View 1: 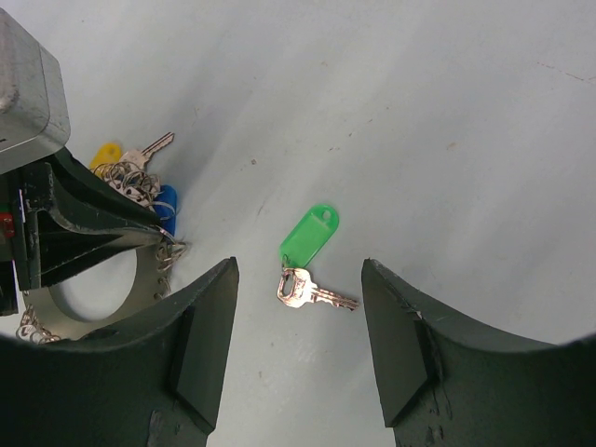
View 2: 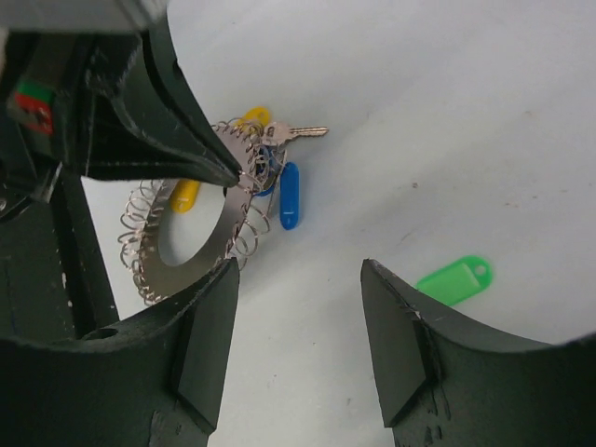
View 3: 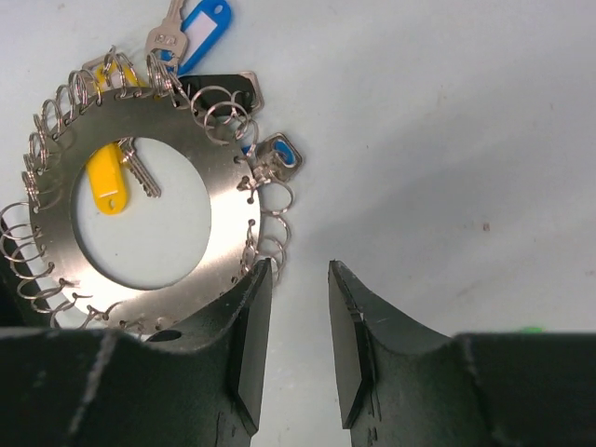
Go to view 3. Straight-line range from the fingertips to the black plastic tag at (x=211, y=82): 114 mm.
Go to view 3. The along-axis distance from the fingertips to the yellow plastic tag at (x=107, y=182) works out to 67 mm.
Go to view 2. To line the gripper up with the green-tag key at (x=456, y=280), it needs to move 93 mm to the right.
